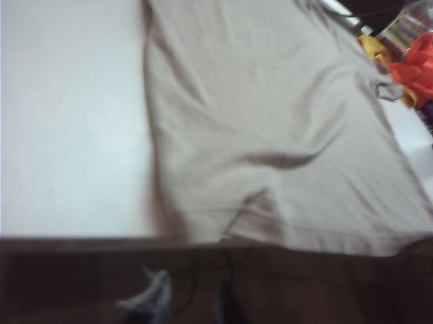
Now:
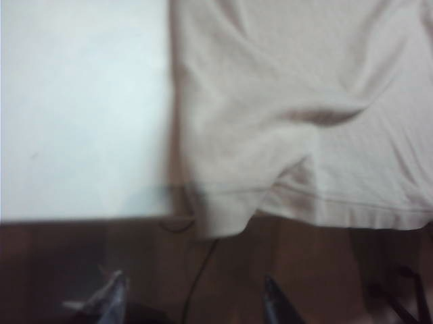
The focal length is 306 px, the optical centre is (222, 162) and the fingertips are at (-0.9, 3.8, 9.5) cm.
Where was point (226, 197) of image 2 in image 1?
[199, 215]
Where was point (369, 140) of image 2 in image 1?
[326, 180]
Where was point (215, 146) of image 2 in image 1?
[188, 179]
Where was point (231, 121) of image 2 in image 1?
[199, 162]
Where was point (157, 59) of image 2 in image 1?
[139, 125]
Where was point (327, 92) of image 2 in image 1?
[279, 142]
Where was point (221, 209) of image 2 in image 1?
[196, 223]
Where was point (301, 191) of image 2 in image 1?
[268, 218]
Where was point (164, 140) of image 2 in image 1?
[148, 180]
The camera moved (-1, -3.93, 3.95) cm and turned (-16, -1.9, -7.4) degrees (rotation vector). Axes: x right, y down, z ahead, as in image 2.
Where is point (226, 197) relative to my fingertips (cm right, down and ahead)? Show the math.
Match in image 1: (199, 215)
Lens distortion: small
With the camera's turn undone = (199, 215) rotated by (16, 1.9, 7.4) degrees = (208, 126)
Parallax in y = 126 - 197 = -71 px
Pixels from centre = 126 - 162 = -36 px
Depth = (focal length * move down - pixels from centre * move ahead) / parallax = (306 * (-3.93) - (-36) * 3.95) / (-71) = (-1202.58 - (-142.2)) / (-71) = -1060.38 / (-71) = 14.9 cm
Right of the camera = (x - centre x) * depth / focal length = (226 - 222) * 14.9 / 306 = 0.2 cm
Down from the camera = (y - centre y) * depth / focal length = (197 - 162) * 14.9 / 306 = 1.7 cm
From the fingertips = (right, down, depth) - fingertips = (0.2, 1.7, 14.9) - (-0.9, 3.8, 9.5) = (1.1, -2.1, 5.4) cm
Between the fingers? no
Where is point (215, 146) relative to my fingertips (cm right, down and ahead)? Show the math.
Match in image 1: (188, 179)
Lens distortion: small
With the camera's turn undone = (188, 179) rotated by (16, 1.9, 7.4) degrees = (201, 89)
Parallax in y = 89 - 146 = -57 px
Pixels from centre = 89 - 162 = -73 px
Depth = (focal length * move down - pixels from centre * move ahead) / parallax = (306 * (-3.93) - (-73) * 3.95) / (-57) = (-1202.58 - (-288.35)) / (-57) = -914.23 / (-57) = 16.0 cm
Right of the camera = (x - centre x) * depth / focal length = (215 - 222) * 16.0 / 306 = -0.4 cm
Down from the camera = (y - centre y) * depth / focal length = (146 - 162) * 16.0 / 306 = -0.8 cm
From the fingertips = (right, down, depth) - fingertips = (-0.4, -0.8, 16.0) - (-0.9, 3.8, 9.5) = (0.5, -4.6, 6.5) cm
Between the fingers? no
